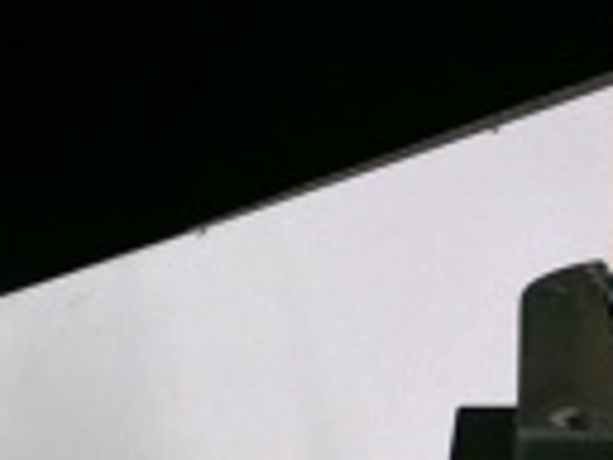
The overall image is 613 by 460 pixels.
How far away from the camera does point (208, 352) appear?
38.8 centimetres

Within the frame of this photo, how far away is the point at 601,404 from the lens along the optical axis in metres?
0.07

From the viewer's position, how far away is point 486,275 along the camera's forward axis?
1.227 feet

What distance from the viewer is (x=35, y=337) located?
419mm

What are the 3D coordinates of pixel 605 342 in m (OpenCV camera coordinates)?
(0.025, 0.009, 0.084)

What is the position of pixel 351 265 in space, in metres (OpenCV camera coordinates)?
(0.019, 0.014, 0.398)

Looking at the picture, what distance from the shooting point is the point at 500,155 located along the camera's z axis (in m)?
0.42

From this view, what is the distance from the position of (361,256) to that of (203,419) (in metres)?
0.08

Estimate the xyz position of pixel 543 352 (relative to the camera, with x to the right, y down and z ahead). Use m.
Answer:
(0.020, 0.010, 0.084)

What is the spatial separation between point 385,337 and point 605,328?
11.13 inches

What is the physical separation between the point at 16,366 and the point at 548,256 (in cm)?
19.9

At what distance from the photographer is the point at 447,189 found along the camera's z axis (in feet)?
1.35

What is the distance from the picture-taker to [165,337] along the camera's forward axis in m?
0.40

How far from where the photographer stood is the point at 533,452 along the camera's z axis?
72mm

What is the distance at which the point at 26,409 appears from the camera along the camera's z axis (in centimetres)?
39.4
